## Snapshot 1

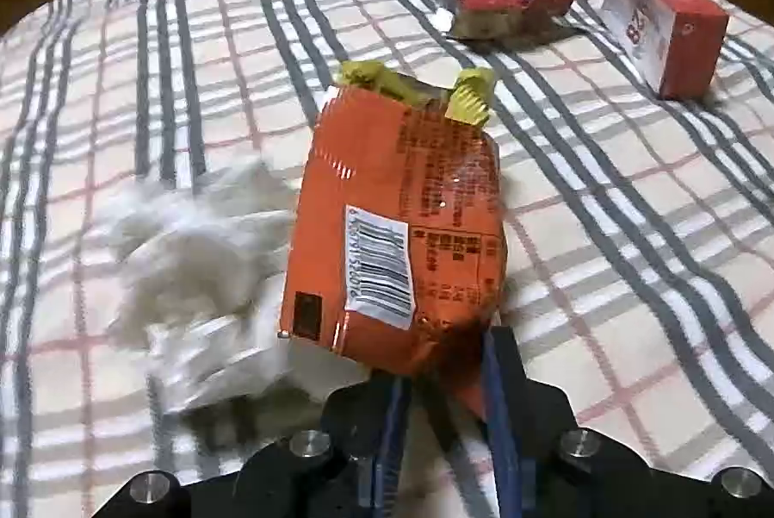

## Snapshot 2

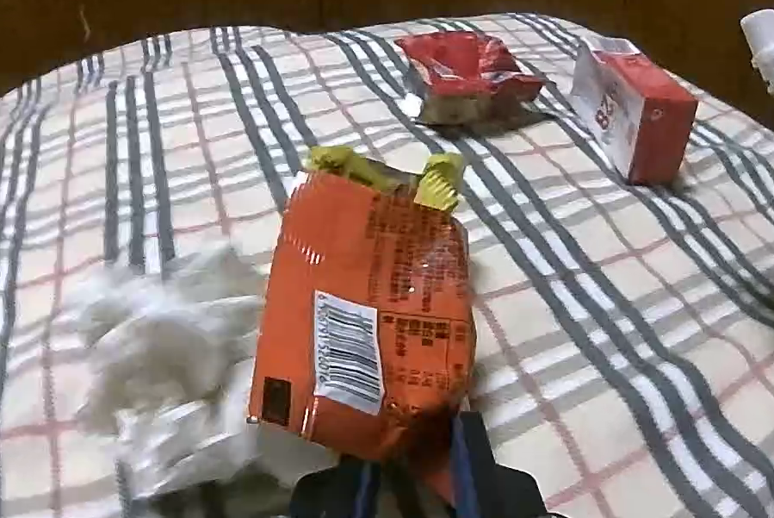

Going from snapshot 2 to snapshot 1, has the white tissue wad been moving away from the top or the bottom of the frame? the bottom
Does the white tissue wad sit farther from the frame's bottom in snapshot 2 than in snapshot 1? no
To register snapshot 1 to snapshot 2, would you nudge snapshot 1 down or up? down
